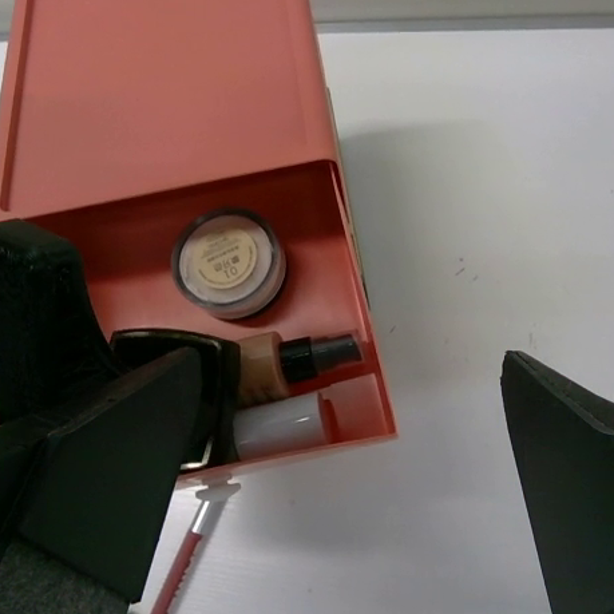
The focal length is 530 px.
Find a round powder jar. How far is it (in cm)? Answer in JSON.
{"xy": [228, 256], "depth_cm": 29.7}
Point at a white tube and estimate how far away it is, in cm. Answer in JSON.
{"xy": [296, 423], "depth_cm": 26.1}
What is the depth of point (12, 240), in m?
0.164
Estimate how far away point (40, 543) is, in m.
0.079
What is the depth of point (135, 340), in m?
0.251
